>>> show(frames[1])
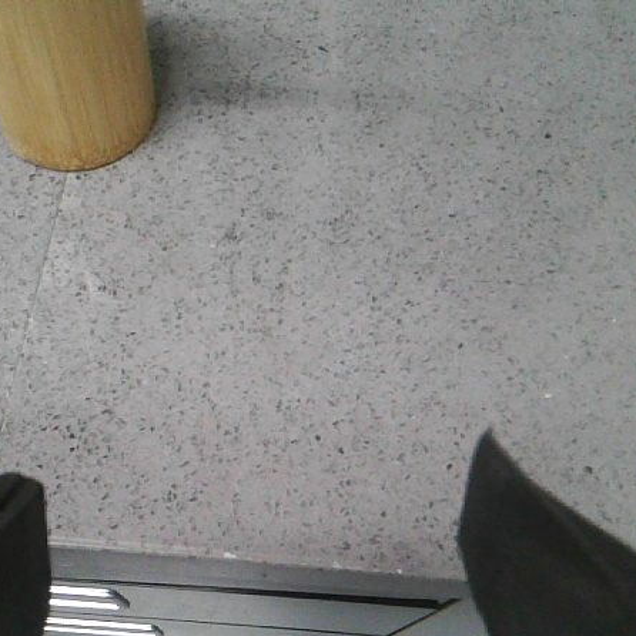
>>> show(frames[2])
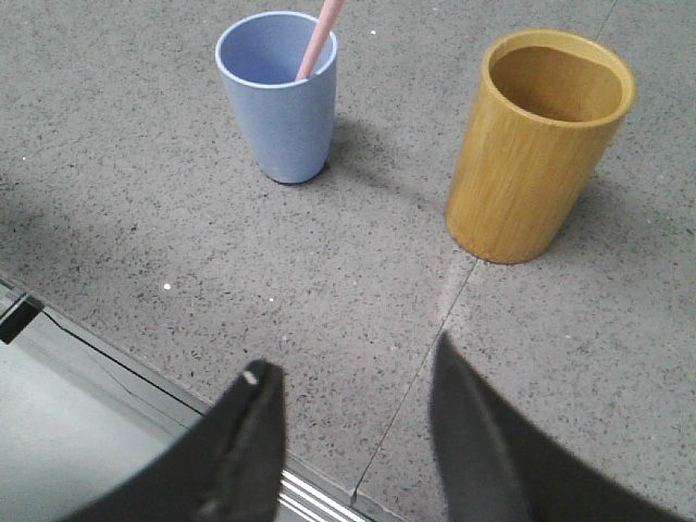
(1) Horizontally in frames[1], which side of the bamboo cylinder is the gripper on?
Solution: Right.
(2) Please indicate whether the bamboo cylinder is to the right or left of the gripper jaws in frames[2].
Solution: Right.
